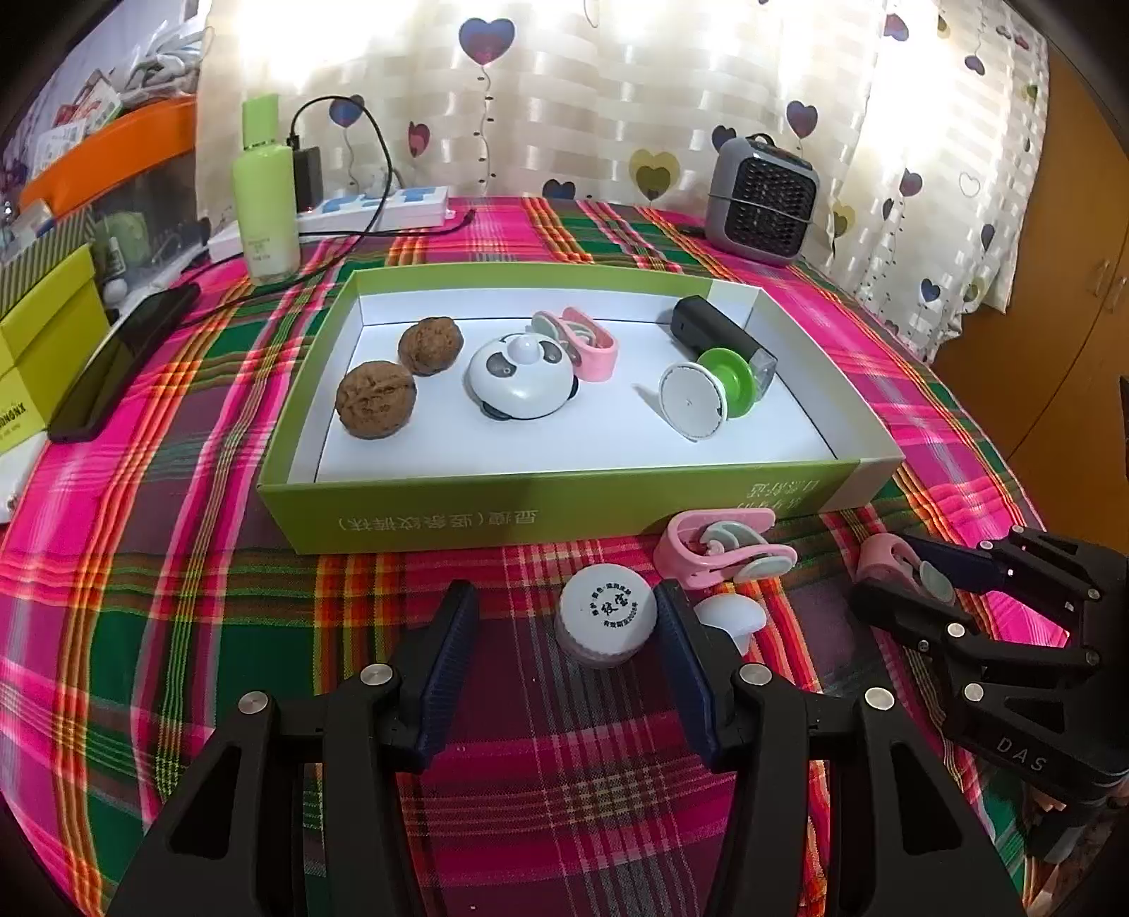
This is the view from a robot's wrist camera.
<question>Moving straight from the camera at a steady speed, which of the panda-faced gadget or the white cap seen at (x=605, y=618) would be reached later? Format: JSON</question>
<answer>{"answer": "the panda-faced gadget"}</answer>
<question>To crop the panda-faced gadget out of this picture while leaving the pink clip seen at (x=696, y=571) in, which edge, right or left, should the crop come from? Format: JSON</question>
<answer>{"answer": "left"}</answer>
<question>If they were exactly equal in size, which would fill more of the frame: the white cap seen at (x=605, y=618) or the panda-faced gadget? Format: JSON</question>
<answer>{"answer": "the white cap"}</answer>
<question>Is the panda-faced gadget's pixel column index in the image higher than the pink clip's? Format: JSON</question>
<answer>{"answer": "no"}</answer>
